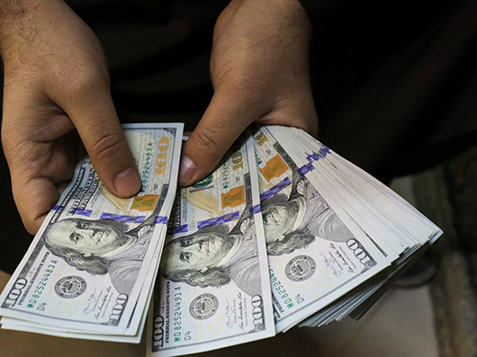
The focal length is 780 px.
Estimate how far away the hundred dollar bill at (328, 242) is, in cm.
41.8
